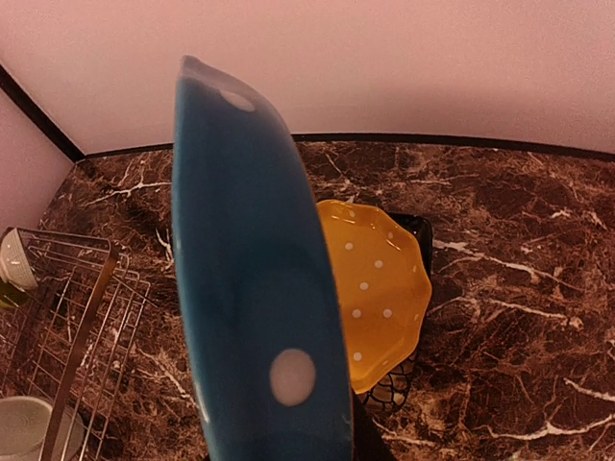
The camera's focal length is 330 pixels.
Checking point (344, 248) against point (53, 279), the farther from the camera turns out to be point (53, 279).
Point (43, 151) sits 0.662 meters from the camera.
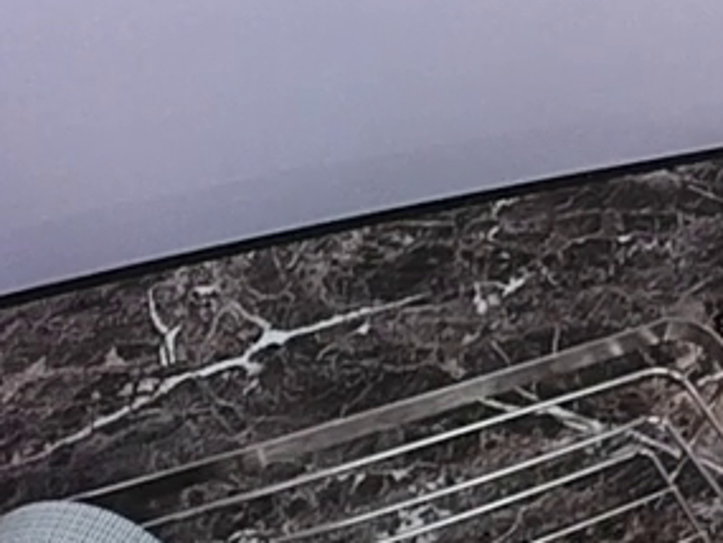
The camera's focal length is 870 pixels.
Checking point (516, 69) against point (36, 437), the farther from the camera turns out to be point (516, 69).
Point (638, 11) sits 0.595 meters from the camera.
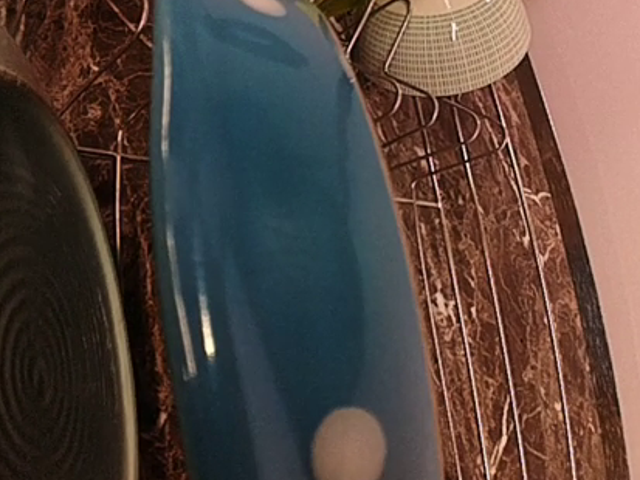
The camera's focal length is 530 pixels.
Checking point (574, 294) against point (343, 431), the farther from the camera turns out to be point (574, 294).
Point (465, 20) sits 0.254 meters from the camera.
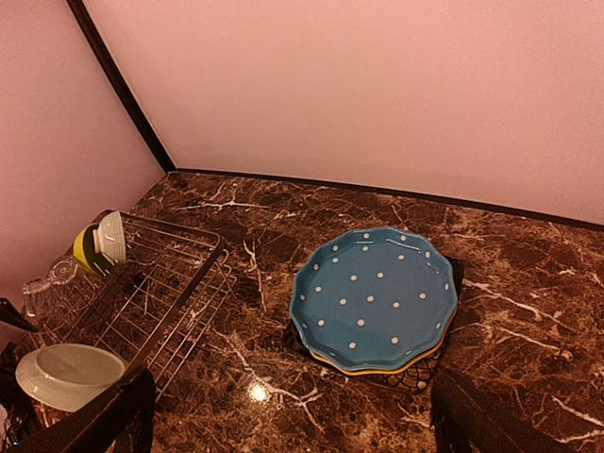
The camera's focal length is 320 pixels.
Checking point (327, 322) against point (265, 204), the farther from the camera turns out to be point (265, 204).
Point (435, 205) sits 0.501 meters from the camera.
